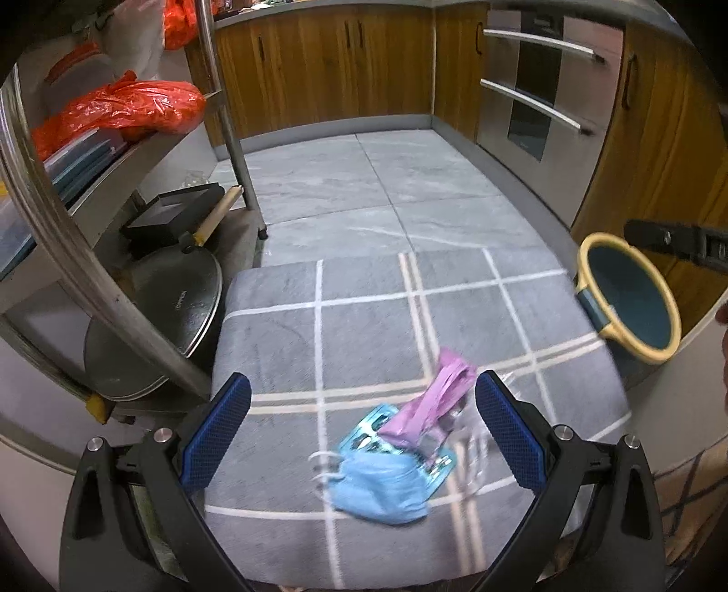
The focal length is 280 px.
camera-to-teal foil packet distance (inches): 10
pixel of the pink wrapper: (430, 401)
